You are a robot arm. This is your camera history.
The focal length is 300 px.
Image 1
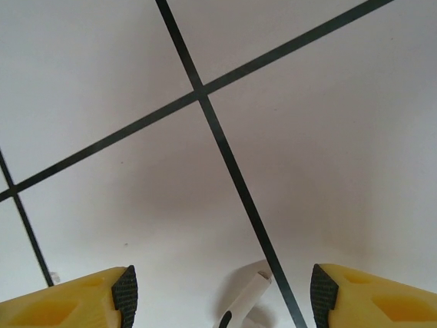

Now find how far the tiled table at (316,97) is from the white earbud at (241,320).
~0.085 metres.
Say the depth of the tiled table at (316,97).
~0.105 metres.
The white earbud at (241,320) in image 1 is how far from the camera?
~0.112 metres.
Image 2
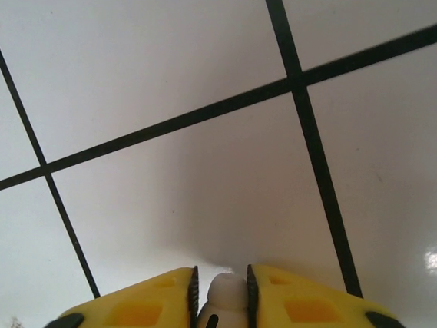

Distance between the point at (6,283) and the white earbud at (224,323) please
~0.122 metres.
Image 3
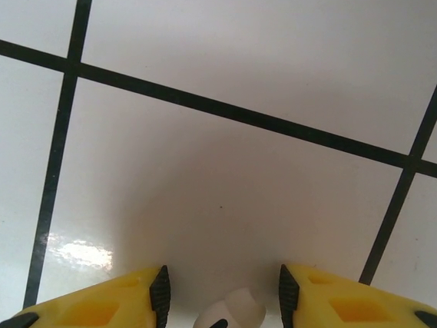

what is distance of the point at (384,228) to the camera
~0.090 metres.
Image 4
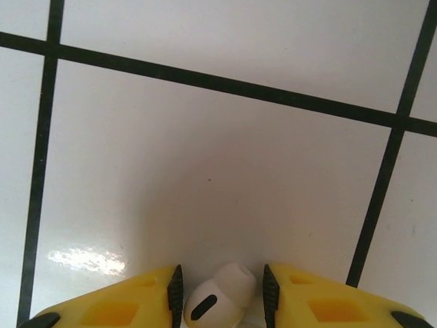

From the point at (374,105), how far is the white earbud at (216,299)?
~0.071 metres.
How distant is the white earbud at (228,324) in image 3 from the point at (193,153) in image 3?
~0.051 metres.
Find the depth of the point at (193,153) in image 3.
~0.087 metres.
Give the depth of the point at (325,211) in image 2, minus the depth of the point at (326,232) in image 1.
-0.022 metres.
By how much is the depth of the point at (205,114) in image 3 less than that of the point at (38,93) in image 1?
0.048 metres.
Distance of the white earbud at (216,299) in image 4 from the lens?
~0.086 metres.
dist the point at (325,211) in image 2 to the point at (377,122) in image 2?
~0.027 metres.
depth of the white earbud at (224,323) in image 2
~0.088 metres.
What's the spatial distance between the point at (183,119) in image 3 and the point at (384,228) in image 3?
~0.068 metres.
